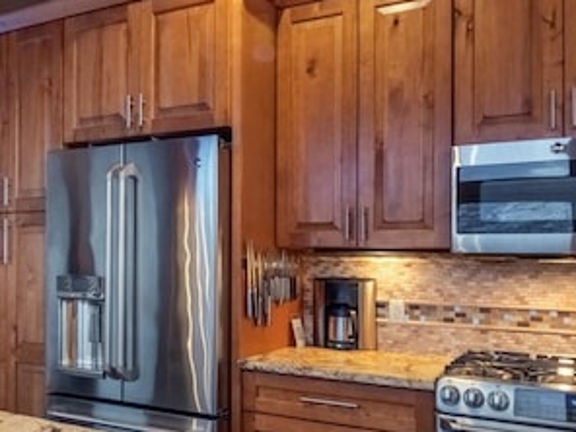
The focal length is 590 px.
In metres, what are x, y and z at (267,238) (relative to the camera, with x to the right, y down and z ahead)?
(-0.09, 0.11, 2.65)

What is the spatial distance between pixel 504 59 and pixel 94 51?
6.10 ft

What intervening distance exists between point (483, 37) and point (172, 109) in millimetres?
1328

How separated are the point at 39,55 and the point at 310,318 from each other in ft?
6.26

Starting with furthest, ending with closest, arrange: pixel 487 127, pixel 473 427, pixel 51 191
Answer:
pixel 51 191 > pixel 487 127 > pixel 473 427

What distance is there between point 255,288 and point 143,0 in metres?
1.41

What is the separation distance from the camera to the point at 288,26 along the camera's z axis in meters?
2.77

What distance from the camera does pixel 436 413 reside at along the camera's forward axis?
6.65 feet

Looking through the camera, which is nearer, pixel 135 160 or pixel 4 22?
pixel 135 160

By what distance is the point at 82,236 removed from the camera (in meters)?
2.70

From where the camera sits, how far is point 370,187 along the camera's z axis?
2553 millimetres

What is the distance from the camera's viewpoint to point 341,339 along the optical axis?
9.03ft

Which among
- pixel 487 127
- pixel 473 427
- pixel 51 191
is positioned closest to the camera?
pixel 473 427

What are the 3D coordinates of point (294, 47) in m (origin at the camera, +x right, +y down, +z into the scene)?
(0.03, -0.76, 2.75)

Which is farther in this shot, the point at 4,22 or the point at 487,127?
the point at 4,22

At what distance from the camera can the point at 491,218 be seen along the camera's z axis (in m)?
2.28

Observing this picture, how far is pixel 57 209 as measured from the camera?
2.78 meters

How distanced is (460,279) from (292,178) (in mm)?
883

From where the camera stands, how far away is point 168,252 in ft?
8.13

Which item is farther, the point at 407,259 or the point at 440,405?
the point at 407,259

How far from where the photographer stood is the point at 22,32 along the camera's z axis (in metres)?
3.10

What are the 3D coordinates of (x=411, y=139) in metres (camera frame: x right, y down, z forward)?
(0.51, -0.31, 2.49)

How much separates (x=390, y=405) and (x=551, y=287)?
915 millimetres
